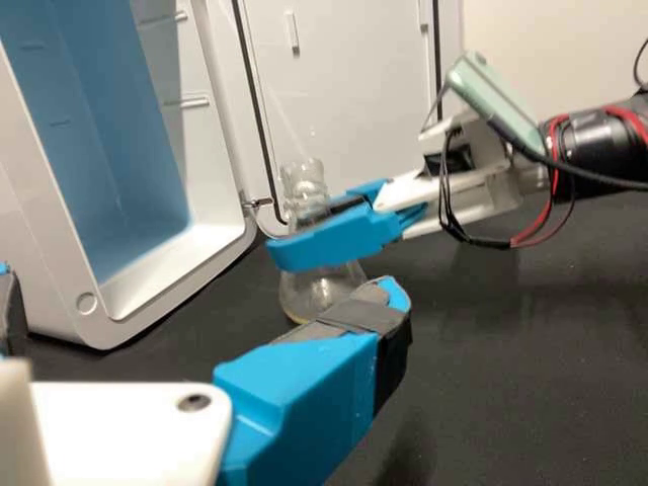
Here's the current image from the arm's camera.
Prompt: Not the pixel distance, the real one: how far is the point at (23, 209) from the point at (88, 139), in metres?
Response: 0.290m

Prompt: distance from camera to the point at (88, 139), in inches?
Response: 23.1in

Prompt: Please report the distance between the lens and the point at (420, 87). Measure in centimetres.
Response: 50.0cm

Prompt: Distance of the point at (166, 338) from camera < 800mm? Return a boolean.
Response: True

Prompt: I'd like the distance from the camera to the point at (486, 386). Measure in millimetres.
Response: 300mm

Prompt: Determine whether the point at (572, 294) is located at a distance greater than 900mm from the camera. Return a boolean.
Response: False

